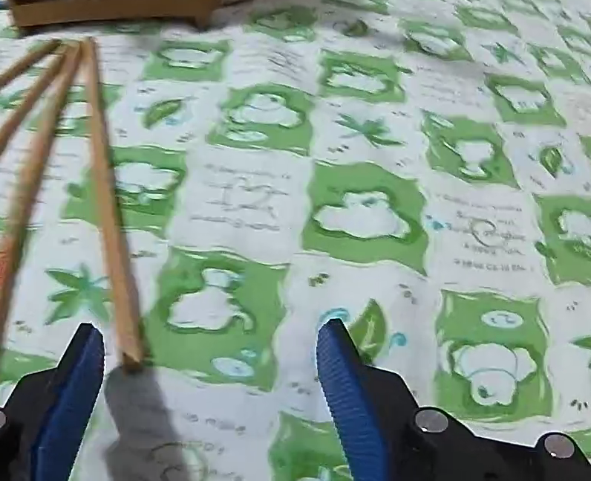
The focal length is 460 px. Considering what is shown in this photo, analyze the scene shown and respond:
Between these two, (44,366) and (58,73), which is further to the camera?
(58,73)

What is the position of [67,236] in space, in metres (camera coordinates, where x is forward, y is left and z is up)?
(0.152, 0.082, 0.001)

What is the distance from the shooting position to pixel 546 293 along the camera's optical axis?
148mm

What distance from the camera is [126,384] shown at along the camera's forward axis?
0.120 metres

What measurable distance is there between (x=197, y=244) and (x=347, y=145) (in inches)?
2.99

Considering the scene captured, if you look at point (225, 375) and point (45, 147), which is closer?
point (225, 375)

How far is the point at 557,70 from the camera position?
0.806 feet

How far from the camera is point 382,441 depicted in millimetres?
76

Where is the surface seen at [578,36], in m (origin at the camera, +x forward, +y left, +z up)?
(0.286, -0.234, 0.152)

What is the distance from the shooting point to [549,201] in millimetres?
175

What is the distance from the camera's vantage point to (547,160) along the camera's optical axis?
19.1cm

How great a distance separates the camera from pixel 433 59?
23.5cm

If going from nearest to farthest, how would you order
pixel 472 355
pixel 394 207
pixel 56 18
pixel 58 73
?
pixel 472 355
pixel 394 207
pixel 58 73
pixel 56 18

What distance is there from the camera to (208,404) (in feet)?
0.391

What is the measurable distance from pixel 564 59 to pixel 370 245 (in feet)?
0.746

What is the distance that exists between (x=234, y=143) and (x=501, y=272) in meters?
0.116

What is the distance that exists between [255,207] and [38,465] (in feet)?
0.385

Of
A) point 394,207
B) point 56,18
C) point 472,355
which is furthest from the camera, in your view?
point 56,18

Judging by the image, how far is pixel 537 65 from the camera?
0.808 ft

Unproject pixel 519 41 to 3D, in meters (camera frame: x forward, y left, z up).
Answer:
(0.264, -0.158, 0.129)

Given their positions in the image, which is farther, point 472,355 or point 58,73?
point 58,73

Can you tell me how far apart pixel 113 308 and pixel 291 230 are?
0.065 meters

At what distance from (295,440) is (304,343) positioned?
2.9cm
